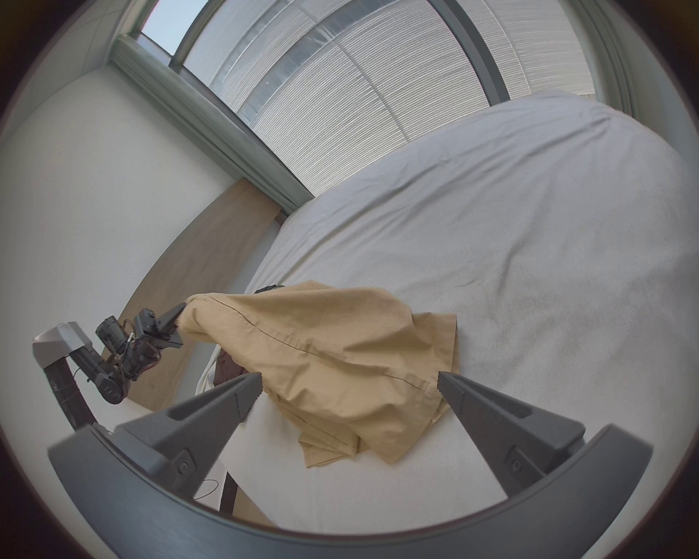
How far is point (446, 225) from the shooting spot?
1.151 feet

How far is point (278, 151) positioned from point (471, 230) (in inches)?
54.22

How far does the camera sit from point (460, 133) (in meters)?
0.570

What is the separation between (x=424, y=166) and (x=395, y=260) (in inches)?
16.68

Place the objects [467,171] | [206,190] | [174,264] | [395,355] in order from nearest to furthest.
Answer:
1. [395,355]
2. [467,171]
3. [174,264]
4. [206,190]

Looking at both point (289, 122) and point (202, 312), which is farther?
point (289, 122)

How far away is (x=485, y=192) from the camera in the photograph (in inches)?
12.99

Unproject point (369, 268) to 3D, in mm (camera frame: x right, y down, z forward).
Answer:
(46, -26, 428)

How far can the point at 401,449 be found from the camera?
171 mm

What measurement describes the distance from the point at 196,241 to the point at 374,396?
1169 mm

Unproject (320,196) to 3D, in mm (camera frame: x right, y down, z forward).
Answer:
(-184, -544, 1178)

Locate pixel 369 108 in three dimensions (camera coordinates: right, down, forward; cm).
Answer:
(11.8, -99.0, 86.5)

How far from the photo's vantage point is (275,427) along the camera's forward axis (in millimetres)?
313

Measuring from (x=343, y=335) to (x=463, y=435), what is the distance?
0.626 ft

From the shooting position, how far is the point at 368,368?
0.210 metres

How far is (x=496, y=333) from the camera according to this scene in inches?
7.62

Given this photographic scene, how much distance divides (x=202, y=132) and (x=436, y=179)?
4.946ft

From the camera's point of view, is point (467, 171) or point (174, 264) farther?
point (174, 264)

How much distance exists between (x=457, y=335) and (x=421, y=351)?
0.177 ft

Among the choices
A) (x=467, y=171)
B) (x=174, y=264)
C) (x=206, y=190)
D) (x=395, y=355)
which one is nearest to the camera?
(x=395, y=355)

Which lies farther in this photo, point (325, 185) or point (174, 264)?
point (325, 185)

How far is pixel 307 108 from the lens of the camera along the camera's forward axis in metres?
0.894

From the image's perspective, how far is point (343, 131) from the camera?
3.248ft
